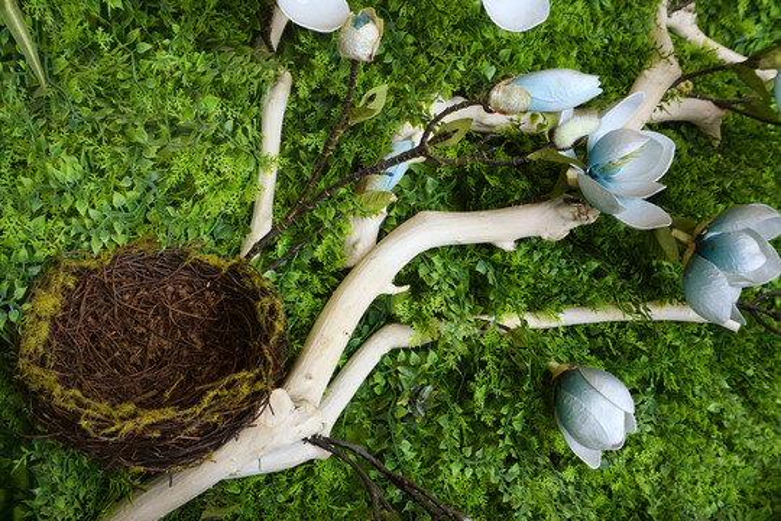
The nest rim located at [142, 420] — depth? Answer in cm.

70.0

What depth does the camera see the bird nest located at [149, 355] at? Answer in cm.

79.2

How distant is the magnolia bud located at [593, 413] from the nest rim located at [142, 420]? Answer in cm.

33.3

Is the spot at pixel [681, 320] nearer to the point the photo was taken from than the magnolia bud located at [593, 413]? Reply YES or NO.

NO

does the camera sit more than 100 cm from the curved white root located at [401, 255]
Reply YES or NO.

NO

